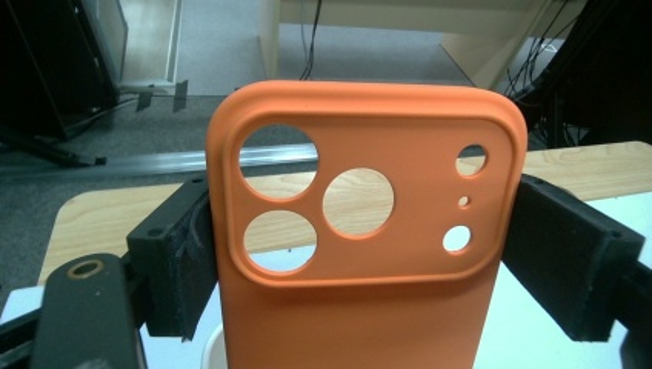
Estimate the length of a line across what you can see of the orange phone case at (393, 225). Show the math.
True size ~ 7.4 cm
Edge pixels: (214, 225), (508, 225)
Size in pixels = 508 - 214 = 294 px
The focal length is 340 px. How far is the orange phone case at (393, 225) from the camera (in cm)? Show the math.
Distance = focal length * true size / size in pixels = 340 * 7.4 / 294 = 8.6 cm
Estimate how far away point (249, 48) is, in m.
1.776
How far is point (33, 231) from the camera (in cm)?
93.2
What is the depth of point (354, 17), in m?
1.408
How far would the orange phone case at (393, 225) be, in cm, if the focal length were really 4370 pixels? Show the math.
Distance = focal length * true size / size in pixels = 4370 * 7.4 / 294 = 110.0 cm
